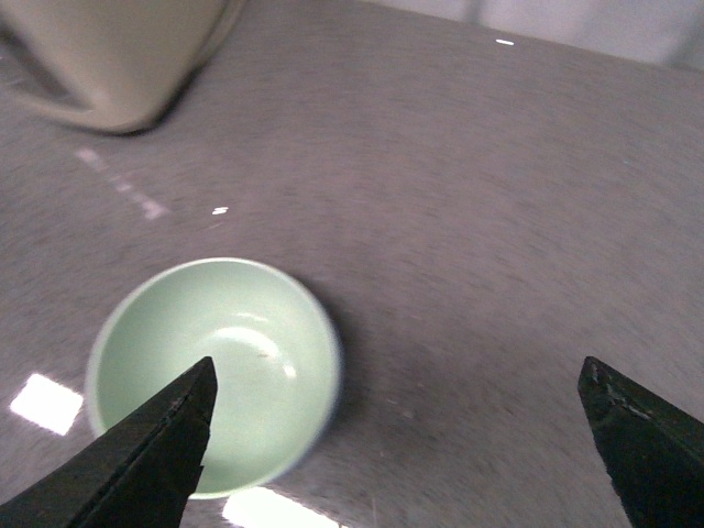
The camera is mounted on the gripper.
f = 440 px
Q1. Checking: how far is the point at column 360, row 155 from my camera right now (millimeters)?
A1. 383

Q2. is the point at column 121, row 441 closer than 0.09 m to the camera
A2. Yes

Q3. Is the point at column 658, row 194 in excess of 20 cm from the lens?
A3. Yes

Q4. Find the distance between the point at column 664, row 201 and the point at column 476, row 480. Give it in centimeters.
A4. 25.7

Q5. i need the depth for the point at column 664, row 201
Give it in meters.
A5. 0.339

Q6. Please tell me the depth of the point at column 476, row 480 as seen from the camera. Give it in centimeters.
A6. 27.5

